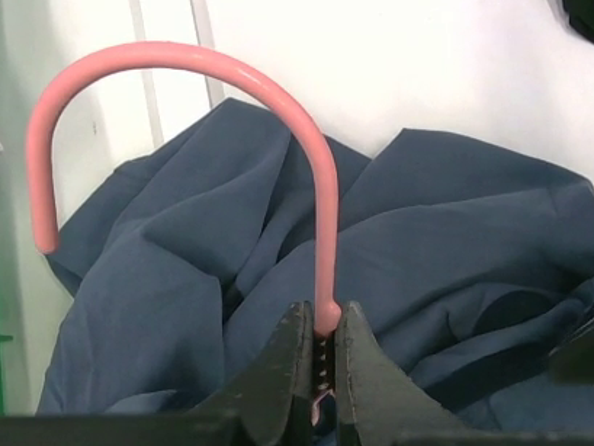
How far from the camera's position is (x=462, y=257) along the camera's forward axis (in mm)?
255

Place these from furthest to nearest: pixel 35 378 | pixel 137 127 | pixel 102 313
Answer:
pixel 137 127, pixel 35 378, pixel 102 313

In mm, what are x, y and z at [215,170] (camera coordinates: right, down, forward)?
(-40, -26, 285)

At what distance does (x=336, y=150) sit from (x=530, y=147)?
12.3cm

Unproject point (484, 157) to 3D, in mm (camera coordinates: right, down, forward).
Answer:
(103, -36, 308)

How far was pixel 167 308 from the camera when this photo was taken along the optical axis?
24.4 centimetres

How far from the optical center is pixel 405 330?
266mm

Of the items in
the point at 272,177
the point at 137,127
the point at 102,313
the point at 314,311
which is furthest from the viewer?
the point at 137,127

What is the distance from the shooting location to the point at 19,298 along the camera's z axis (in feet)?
1.027

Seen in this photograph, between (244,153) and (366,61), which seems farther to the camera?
(366,61)

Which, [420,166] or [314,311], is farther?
[420,166]

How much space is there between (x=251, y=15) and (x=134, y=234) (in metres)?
0.182

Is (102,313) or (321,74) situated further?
(321,74)

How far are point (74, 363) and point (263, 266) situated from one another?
0.302ft

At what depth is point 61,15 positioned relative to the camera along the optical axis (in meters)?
0.358

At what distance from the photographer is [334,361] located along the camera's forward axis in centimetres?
10.2

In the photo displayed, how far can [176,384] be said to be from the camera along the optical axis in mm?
243

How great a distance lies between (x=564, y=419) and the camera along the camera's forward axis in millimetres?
237

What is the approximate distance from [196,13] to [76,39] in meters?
0.075

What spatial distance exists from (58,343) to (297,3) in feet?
0.805

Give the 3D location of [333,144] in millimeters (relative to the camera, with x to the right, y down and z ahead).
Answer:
(20, -43, 316)

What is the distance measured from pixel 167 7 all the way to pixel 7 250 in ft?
0.544

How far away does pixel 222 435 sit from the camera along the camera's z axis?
3.5cm
